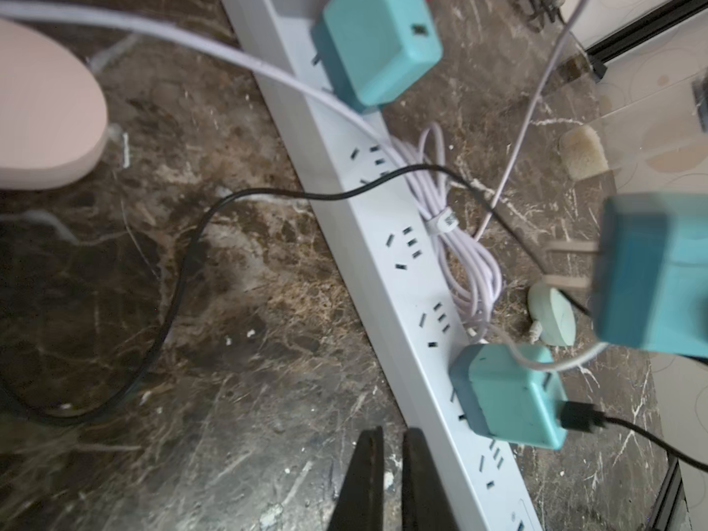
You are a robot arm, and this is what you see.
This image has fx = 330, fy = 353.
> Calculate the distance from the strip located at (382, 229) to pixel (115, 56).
Approximately 12.2 cm
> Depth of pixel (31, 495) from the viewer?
Approximately 10.8 cm
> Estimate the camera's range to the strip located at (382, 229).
Approximately 16.4 cm
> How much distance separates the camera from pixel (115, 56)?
Approximately 13.6 cm
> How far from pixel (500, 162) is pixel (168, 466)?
Approximately 31.9 cm
